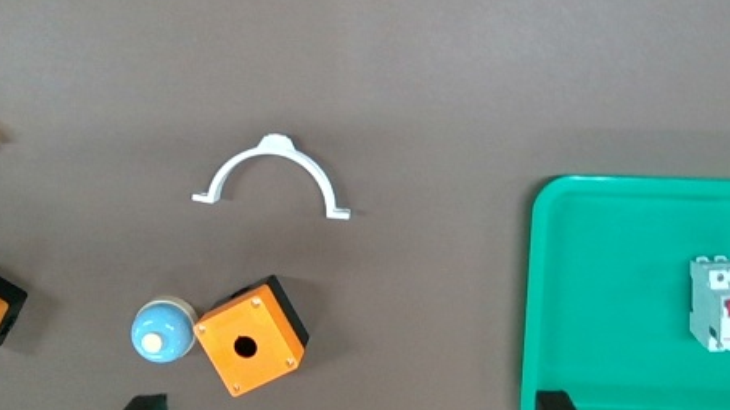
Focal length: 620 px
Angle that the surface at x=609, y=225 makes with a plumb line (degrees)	90
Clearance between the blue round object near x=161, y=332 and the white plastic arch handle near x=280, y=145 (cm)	10.8
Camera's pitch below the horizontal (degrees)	77
